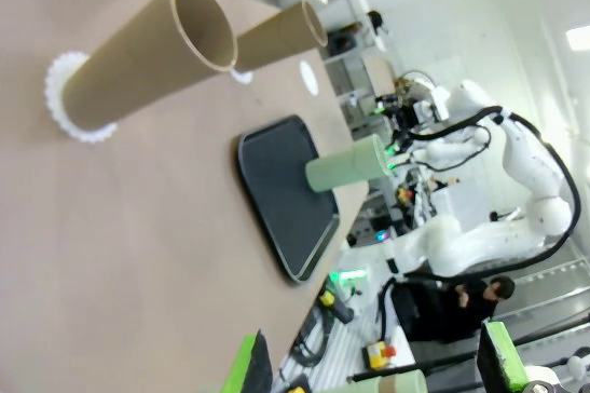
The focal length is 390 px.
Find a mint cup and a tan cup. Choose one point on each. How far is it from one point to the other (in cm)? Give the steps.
Mint cup: at (362, 162), depth: about 76.2 cm
Tan cup: at (178, 42), depth: about 24.5 cm
Difference in the image plane: about 15.7 cm
Depth difference = 76.2 - 24.5 = 51.7 cm
Straight-line distance = sqrt(difference in the image plane^2 + depth difference^2) = sqrt(15.7^2 + 51.7^2) = 54.0 cm
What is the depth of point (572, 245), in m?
4.157
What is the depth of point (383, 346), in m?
1.222
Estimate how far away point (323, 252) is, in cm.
74.7
